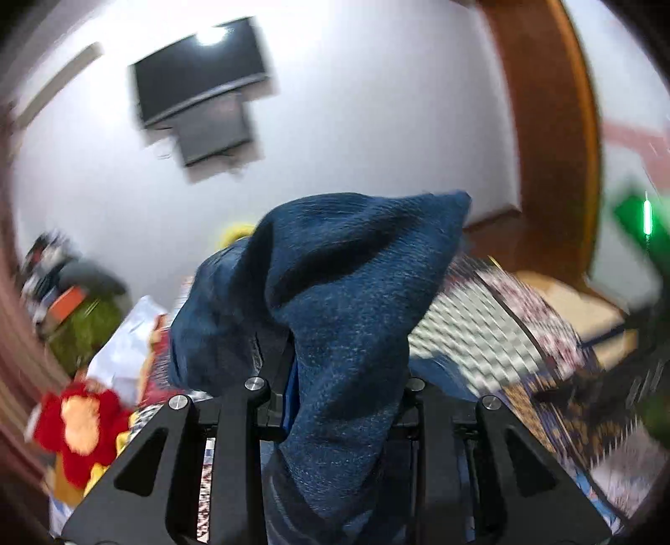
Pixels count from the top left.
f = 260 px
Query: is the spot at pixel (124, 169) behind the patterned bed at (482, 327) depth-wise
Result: Yes.
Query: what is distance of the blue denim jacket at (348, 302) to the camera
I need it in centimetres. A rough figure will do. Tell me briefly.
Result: Close to 7 cm.
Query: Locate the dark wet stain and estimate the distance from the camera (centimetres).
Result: I'd need a view that shows the dark wet stain, and this one doesn't.
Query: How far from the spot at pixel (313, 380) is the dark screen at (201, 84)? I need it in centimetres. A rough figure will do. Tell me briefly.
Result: Close to 143 cm.
